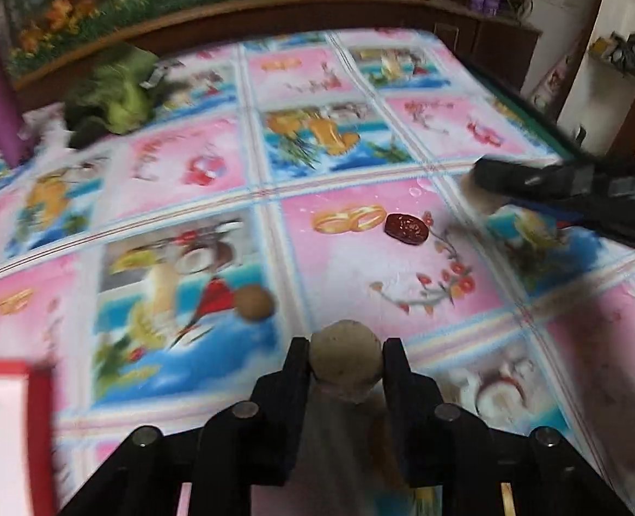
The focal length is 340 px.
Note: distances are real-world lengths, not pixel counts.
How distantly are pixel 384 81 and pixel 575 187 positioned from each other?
363 mm

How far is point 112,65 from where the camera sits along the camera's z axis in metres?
0.264

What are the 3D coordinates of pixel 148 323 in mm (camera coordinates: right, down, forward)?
(-104, 39, 184)

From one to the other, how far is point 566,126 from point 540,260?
1237 millimetres

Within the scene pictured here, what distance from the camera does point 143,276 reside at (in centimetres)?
20.4

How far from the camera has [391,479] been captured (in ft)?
0.431

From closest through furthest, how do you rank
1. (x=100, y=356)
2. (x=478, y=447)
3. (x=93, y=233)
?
(x=478, y=447), (x=100, y=356), (x=93, y=233)

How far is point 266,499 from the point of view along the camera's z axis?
12.7cm

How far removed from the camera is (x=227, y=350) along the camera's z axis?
0.175m

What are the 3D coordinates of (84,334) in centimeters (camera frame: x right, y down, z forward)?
(-15.5, 4.9, 17.7)

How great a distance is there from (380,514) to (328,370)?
89mm

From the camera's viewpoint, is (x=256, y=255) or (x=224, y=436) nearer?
(x=224, y=436)

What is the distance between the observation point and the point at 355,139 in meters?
0.294

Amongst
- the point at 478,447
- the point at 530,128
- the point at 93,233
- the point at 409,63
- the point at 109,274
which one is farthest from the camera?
the point at 409,63

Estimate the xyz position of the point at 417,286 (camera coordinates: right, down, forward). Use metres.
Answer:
(0.061, 0.017, 0.198)

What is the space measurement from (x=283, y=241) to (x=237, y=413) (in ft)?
0.501

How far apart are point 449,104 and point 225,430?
0.399 metres

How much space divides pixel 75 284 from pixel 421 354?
0.788 feet

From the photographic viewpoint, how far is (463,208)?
24.0 cm

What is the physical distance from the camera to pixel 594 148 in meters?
0.948

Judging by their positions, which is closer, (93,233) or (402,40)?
(93,233)

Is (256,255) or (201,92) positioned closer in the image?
(256,255)

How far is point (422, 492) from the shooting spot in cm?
12.6
